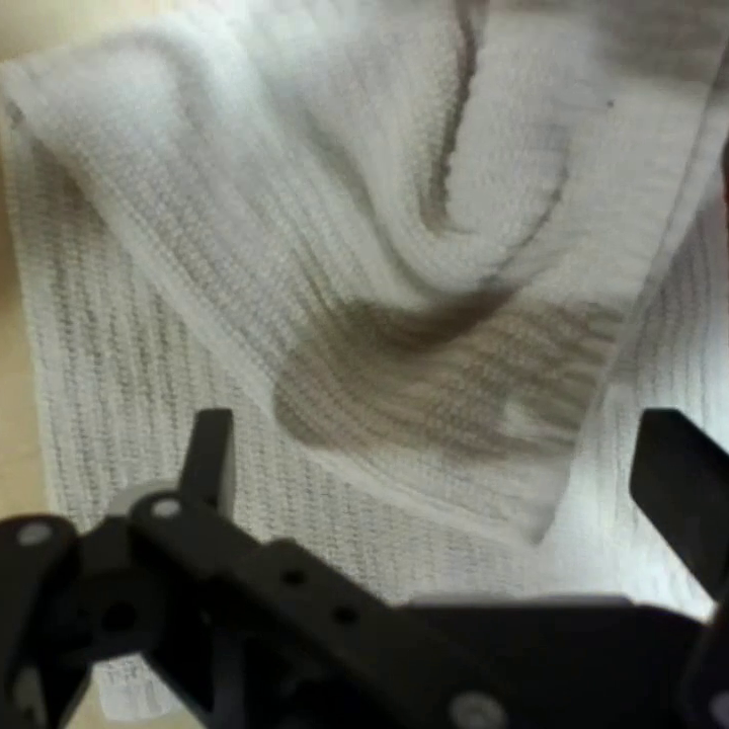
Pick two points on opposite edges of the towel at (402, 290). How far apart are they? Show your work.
Actual size ≈ 21.4 cm
Edge pixels: (20, 270), (728, 308)
Apparent size = √((728 - 20)² + (308 - 270)²) = 709 px
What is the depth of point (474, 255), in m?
0.19
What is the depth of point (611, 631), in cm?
9.2
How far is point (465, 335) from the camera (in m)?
0.19
